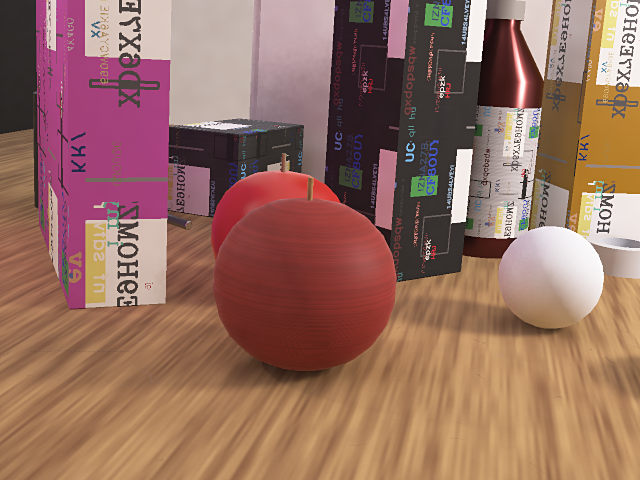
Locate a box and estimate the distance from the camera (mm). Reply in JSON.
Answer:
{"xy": [225, 159], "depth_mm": 696}

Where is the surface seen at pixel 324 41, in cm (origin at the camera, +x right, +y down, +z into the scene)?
(0.4, -17.9, 79.2)

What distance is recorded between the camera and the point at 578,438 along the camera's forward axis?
342mm

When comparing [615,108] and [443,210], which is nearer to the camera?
[443,210]

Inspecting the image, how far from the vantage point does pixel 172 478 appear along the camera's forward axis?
0.293m

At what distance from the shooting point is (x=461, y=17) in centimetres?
53.6

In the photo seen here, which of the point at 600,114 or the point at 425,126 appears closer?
the point at 425,126

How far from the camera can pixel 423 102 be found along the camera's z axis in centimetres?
53.1

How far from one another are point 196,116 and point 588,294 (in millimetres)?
2771

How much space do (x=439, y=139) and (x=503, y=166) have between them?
0.087 metres

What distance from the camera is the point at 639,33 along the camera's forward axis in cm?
61.4

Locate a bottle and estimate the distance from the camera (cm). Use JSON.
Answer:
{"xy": [503, 135], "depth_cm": 60.9}

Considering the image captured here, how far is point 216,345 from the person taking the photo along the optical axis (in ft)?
1.381

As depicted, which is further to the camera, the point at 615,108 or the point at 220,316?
the point at 615,108

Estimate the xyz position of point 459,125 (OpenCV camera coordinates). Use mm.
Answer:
(88, -72, 555)

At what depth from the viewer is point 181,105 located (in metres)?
3.105

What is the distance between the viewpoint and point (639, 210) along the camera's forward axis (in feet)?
2.119

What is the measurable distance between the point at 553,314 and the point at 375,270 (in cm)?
13.2

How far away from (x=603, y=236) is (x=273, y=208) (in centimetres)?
33.9
